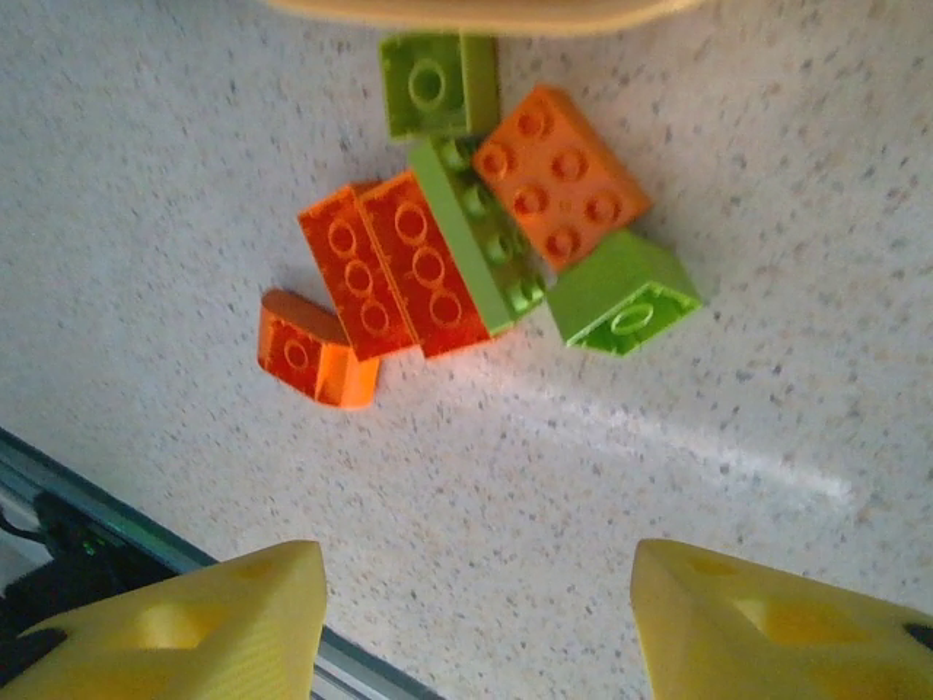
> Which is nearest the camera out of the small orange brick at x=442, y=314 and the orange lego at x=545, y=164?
The orange lego.
